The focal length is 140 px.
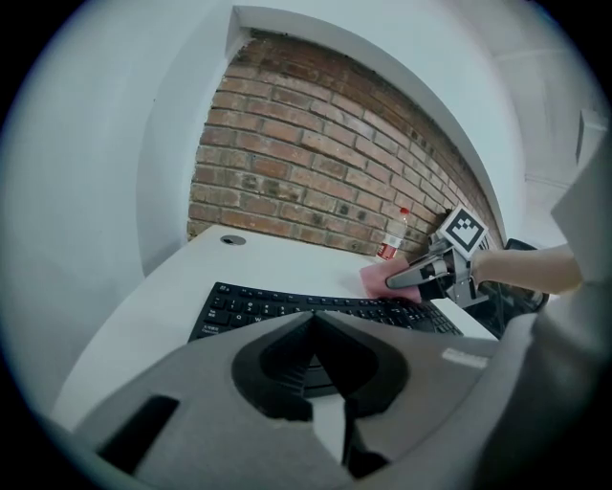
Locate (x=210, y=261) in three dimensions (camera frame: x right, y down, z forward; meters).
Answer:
(-0.191, 0.037, 0.244)

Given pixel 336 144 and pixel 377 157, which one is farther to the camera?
pixel 377 157

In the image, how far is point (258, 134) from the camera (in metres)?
0.36

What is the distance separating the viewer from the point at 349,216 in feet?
1.69

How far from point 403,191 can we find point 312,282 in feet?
1.78

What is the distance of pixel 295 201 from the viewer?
1.486ft

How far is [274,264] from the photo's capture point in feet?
1.02

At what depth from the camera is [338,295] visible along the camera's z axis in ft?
0.89

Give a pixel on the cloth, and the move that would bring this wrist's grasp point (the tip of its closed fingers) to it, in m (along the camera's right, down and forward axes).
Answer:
(378, 278), offset (0.122, 0.017, 0.149)

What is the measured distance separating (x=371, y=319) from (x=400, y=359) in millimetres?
166

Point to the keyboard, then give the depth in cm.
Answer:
(288, 309), 16.5 cm

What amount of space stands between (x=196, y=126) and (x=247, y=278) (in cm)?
45.8

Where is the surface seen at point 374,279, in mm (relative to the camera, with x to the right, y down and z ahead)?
(124, 73, 262)

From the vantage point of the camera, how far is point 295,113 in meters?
0.35

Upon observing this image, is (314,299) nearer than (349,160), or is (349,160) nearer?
(314,299)

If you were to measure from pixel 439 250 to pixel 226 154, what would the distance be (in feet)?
1.86

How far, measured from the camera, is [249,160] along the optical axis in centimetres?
37.8

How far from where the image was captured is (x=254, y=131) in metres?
0.35

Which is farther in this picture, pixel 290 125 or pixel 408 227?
pixel 408 227
